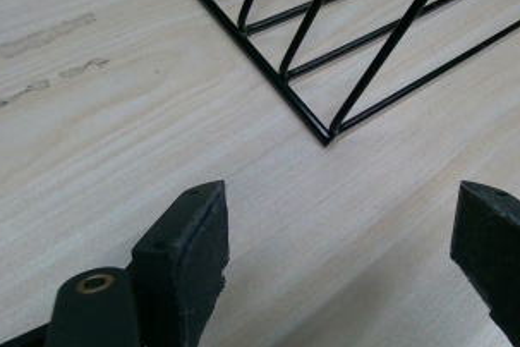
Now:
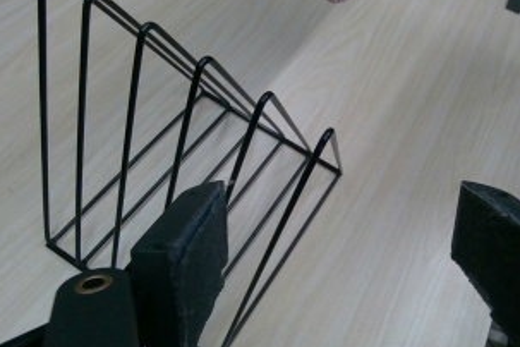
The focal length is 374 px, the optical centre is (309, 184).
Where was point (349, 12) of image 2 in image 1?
out of view
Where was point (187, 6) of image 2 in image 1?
out of view
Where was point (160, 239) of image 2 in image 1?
on the gripper
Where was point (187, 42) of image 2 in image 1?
out of view
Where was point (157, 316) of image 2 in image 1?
on the gripper
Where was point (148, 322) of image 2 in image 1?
on the gripper
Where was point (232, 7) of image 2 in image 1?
out of view
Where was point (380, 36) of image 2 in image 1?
out of view
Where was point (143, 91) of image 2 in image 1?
out of view
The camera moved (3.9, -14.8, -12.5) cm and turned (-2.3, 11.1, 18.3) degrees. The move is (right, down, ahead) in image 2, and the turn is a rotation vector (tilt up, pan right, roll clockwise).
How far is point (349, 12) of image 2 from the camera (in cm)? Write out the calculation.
Match in image 1: out of view, so can't triangulate
Depth by eye ≈ 46.0 cm
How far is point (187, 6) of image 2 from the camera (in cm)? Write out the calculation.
Match in image 1: out of view, so can't triangulate
Depth by eye ≈ 42.5 cm
